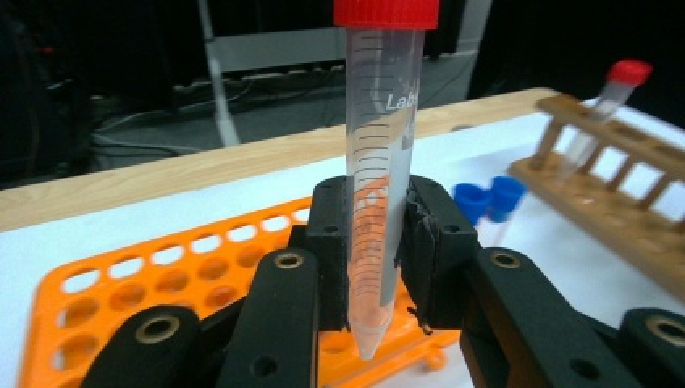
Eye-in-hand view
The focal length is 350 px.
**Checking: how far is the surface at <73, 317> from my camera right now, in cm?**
I'd estimate 18.0 centimetres.

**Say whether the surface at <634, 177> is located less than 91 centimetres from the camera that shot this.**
yes

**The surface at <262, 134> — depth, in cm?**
I'd say 162.3 centimetres.

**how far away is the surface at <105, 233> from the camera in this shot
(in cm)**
Approximately 28.3 centimetres.

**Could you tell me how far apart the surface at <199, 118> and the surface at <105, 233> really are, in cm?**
Around 158.5 centimetres, point to point.

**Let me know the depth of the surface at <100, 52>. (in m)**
The depth is 1.465 metres.

